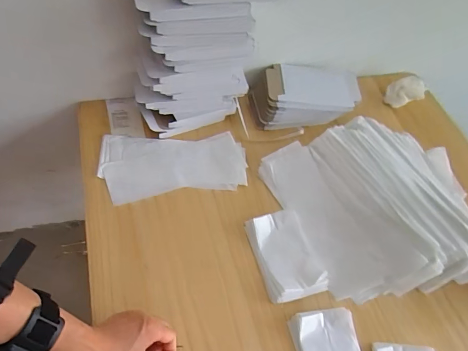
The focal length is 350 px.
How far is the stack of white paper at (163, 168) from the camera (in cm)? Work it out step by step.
Edges: (97, 171), (247, 166)
True size ≈ 26.8 cm
Size in pixels = sqrt((247 - 97)^2 + (171 - 166)^2) = 150 px
Depth = focal length * true size / size in pixels = 350 * 26.8 / 150 = 62.5 cm
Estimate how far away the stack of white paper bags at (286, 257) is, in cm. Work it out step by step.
Edges: (272, 213), (302, 298)
True size ≈ 14.0 cm
Size in pixels = sqrt((302 - 272)^2 + (298 - 213)^2) = 90 px
Depth = focal length * true size / size in pixels = 350 * 14.0 / 90 = 54.4 cm
